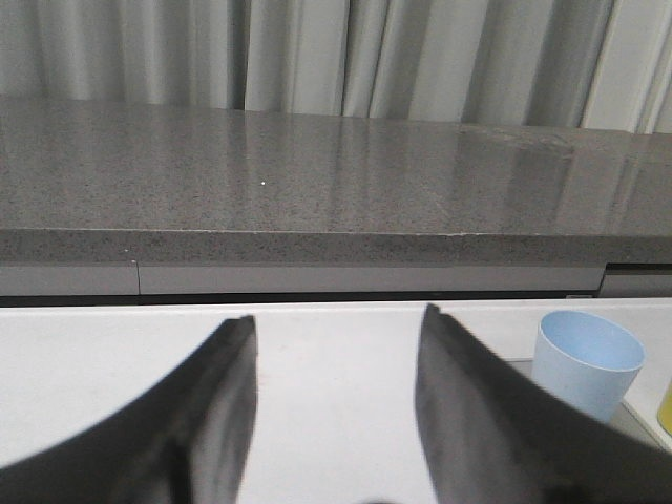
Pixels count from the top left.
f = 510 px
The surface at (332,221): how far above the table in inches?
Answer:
3.8 inches.
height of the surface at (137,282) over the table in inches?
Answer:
0.9 inches.
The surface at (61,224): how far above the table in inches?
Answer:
3.8 inches.
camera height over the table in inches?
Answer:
13.6 inches.
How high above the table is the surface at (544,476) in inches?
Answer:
11.6 inches.
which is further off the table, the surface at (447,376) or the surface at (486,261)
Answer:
The surface at (447,376).
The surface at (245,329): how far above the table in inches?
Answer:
11.0 inches.
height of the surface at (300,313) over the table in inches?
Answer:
0.0 inches.
